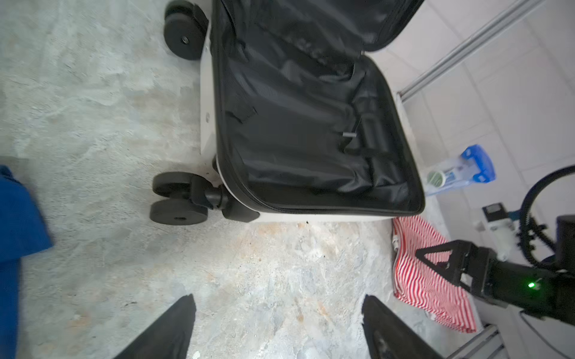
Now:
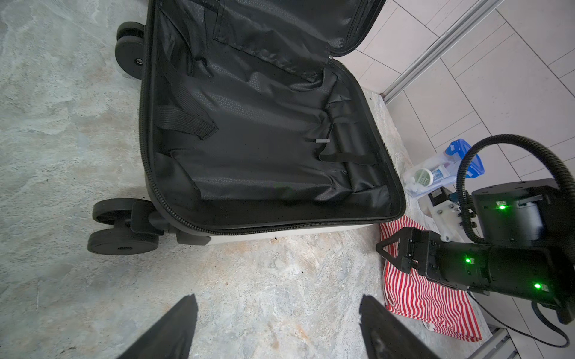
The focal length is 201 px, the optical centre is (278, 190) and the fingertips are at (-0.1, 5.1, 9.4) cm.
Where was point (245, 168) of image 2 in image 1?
[280, 154]
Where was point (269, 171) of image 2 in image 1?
[301, 159]
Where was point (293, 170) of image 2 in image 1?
[322, 160]
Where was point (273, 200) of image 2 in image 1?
[301, 187]
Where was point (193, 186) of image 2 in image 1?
[244, 167]
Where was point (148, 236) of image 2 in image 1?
[204, 209]
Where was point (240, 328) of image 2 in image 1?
[271, 300]
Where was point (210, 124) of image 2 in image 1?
[251, 109]
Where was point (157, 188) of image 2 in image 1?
[232, 165]
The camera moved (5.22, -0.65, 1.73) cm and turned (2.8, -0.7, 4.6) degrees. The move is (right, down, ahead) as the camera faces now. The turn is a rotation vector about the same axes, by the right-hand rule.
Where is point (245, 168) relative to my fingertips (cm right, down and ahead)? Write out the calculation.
Same point in image 1: (280, 154)
Lens distortion: small
With the camera's turn undone = (280, 154) rotated by (-2.8, 0.7, -4.6) degrees = (280, 164)
Disparity in x = 280 - 245 = 35 px
Pixels from centre = 280 - 278 = 2 px
Depth = (focal length * move right - pixels from centre * move ahead) / disparity = (201 * 5.22 - 2 * 1.73) / 35 = (1049.22 - 3.46) / 35 = 1045.76 / 35 = 29.9 cm
Right of the camera ≈ -5.0 cm
Down from the camera ≈ -3.0 cm
Offset = (right, down, depth) - fingertips = (-5.0, -3.0, 29.9) - (-0.1, 5.1, 9.4) = (-4.9, -8.1, 20.5) cm
Is that point where the fingertips would close? no
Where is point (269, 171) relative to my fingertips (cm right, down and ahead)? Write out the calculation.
Same point in image 1: (301, 159)
Lens distortion: small
With the camera's turn undone = (301, 159) rotated by (-2.8, 0.7, -4.6) degrees = (301, 167)
Disparity in x = 301 - 269 = 32 px
Pixels from centre = 301 - 278 = 23 px
Depth = (focal length * move right - pixels from centre * move ahead) / disparity = (201 * 5.22 - 23 * 1.73) / 32 = (1049.22 - 39.79) / 32 = 1009.43 / 32 = 31.5 cm
Right of the camera ≈ -1.4 cm
Down from the camera ≈ -2.8 cm
Offset = (right, down, depth) - fingertips = (-1.4, -2.8, 31.5) - (-0.1, 5.1, 9.4) = (-1.3, -7.9, 22.1) cm
Is that point where the fingertips would close? no
